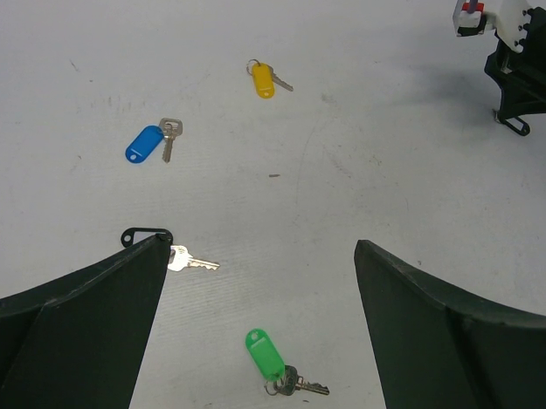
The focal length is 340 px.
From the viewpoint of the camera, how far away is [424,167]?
16.49 inches

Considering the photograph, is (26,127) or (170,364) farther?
(26,127)

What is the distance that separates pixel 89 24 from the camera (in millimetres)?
405

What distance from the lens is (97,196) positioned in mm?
338

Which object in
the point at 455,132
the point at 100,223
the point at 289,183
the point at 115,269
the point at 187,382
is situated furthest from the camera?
the point at 455,132

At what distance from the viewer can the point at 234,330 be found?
12.52 inches

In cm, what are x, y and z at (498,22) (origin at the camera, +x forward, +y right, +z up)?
(33.7, 22.3, 18.0)

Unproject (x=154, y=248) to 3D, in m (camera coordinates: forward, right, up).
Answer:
(0.134, -0.047, -0.017)

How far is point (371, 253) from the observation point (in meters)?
0.126

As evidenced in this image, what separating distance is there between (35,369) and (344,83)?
1.450ft

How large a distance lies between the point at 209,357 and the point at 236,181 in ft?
0.573

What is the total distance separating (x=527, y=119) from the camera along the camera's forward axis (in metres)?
0.477

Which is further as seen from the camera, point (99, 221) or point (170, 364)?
point (99, 221)

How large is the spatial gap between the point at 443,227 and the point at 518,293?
4.29 inches

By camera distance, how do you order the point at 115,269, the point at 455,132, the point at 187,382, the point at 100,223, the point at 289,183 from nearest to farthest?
1. the point at 115,269
2. the point at 187,382
3. the point at 100,223
4. the point at 289,183
5. the point at 455,132

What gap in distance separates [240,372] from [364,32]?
45.7cm

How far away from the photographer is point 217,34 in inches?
17.05

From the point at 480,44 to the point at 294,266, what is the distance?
45.0cm

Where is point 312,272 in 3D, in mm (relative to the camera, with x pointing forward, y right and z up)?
(350, 40, -69)

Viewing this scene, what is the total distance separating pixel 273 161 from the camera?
386 millimetres

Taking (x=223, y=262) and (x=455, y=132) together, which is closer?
(x=223, y=262)

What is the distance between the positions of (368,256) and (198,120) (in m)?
0.306

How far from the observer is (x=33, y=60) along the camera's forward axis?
37.6 centimetres
